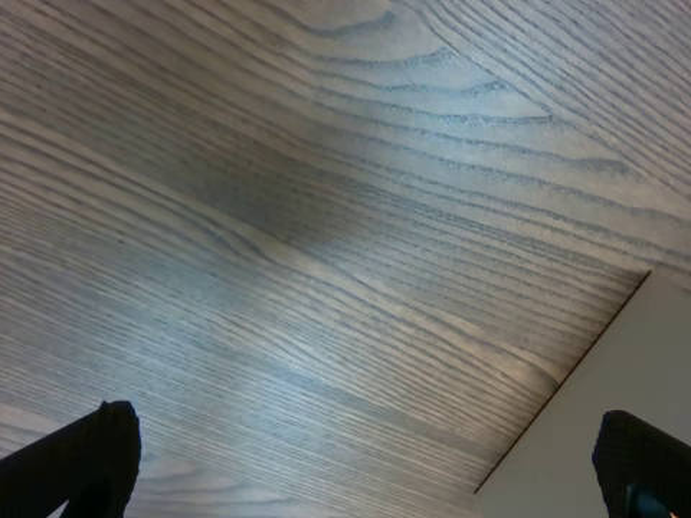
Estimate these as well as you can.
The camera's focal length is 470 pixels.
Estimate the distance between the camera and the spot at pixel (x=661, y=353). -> about 23.1 centimetres
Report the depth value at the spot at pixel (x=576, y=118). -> about 23.1 centimetres
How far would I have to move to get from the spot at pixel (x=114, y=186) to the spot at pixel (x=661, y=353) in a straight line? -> about 28.8 centimetres
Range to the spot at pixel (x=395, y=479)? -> about 31.0 centimetres
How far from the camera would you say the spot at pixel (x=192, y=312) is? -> about 26.0 centimetres
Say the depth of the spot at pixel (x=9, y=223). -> about 23.8 centimetres
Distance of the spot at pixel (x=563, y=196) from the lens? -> about 24.5 centimetres
